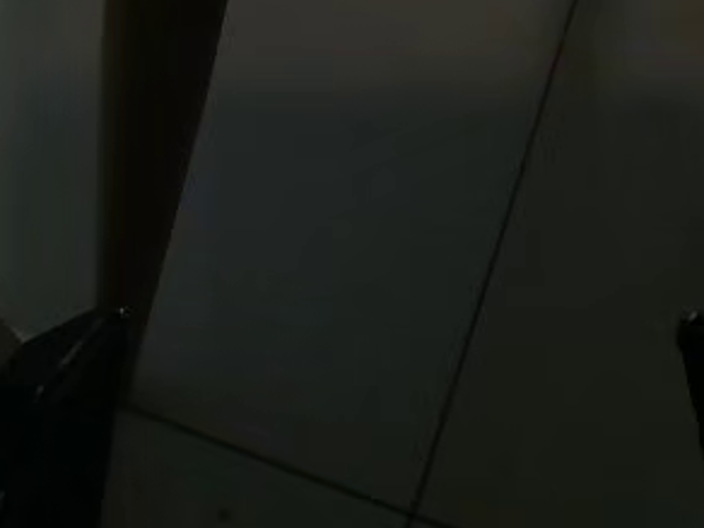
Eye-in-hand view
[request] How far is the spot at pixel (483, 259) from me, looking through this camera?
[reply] 0.815m or so.
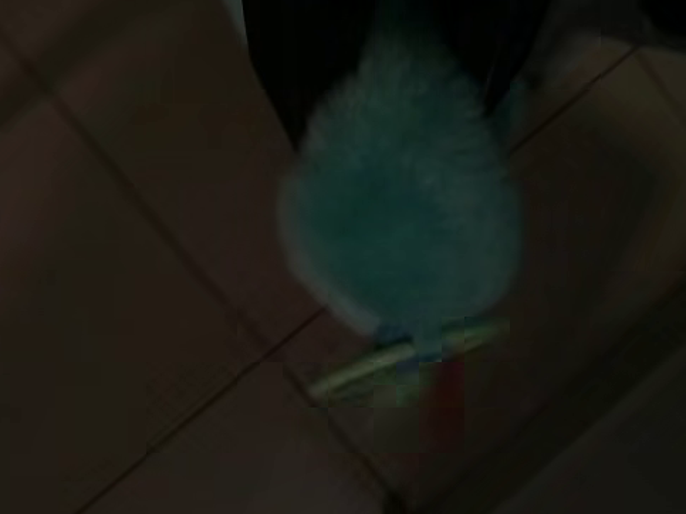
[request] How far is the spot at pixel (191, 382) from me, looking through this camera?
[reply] 0.666m or so.
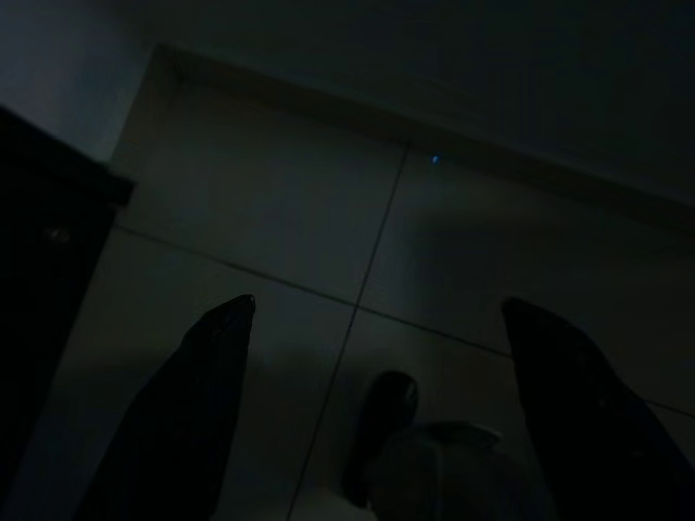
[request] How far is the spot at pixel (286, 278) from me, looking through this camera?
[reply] 0.677m or so.
